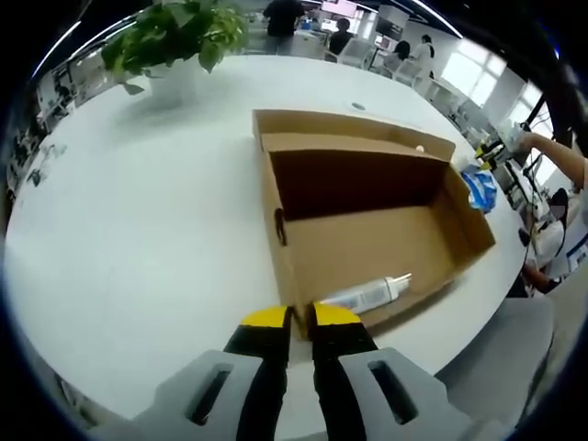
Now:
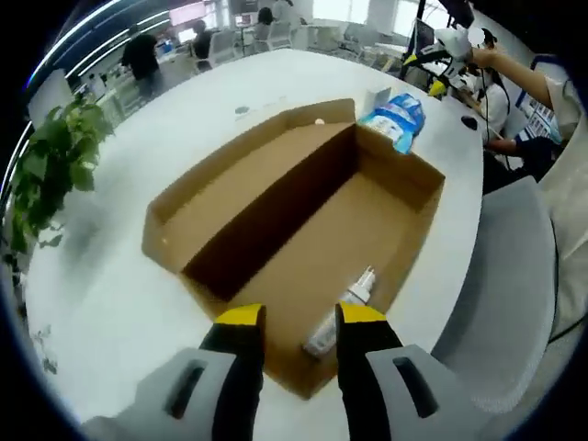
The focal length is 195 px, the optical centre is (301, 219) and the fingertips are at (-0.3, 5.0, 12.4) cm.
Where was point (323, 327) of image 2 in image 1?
[347, 297]
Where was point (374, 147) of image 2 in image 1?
[454, 188]
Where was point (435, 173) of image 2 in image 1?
[489, 235]
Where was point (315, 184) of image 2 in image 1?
[397, 186]
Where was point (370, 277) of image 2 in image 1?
[404, 282]
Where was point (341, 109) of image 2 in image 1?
[442, 148]
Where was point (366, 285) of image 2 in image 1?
[398, 286]
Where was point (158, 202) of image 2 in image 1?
[262, 113]
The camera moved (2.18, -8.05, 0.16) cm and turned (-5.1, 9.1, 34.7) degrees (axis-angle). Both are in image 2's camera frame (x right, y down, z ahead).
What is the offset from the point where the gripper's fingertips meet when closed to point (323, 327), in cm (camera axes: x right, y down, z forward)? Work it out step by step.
Same point in image 1: (347, 297)
Lens distortion: too large to triangulate
Depth ≈ 17.8 cm
Right of the camera ≈ 2.3 cm
Down from the camera ≈ 11.2 cm
Offset = (right, down, depth) − fingertips = (2.3, 11.2, 17.8) − (-0.3, 5.0, 12.4) = (2.6, 6.2, 5.4) cm
Between the fingers? no
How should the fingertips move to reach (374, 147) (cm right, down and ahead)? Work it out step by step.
Same point in image 1: (454, 188)
Lens distortion: too large to triangulate
Depth ≈ 25.8 cm
Right of the camera ≈ 10.8 cm
Down from the camera ≈ -10.5 cm
Offset = (right, down, depth) − fingertips = (10.8, -10.5, 25.8) − (-0.3, 5.0, 12.4) = (11.1, -15.5, 13.4) cm
Between the fingers? no
